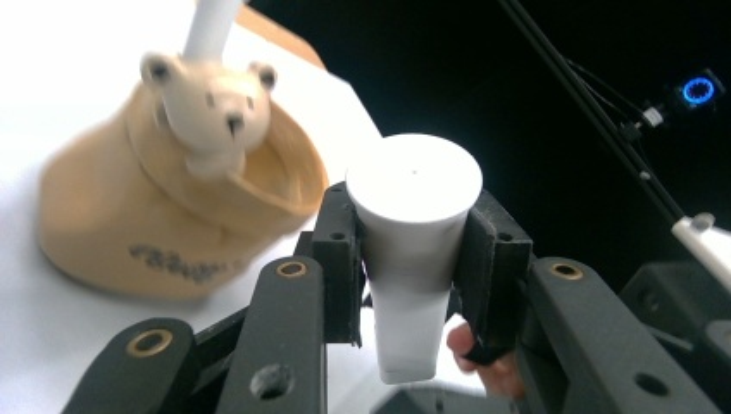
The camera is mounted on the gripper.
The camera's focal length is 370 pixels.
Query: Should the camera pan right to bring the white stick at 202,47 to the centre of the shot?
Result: no
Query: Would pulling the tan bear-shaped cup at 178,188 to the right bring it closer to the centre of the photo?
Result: yes
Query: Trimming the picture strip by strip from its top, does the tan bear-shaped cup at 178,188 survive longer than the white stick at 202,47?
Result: yes
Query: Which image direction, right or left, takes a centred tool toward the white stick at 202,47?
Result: left
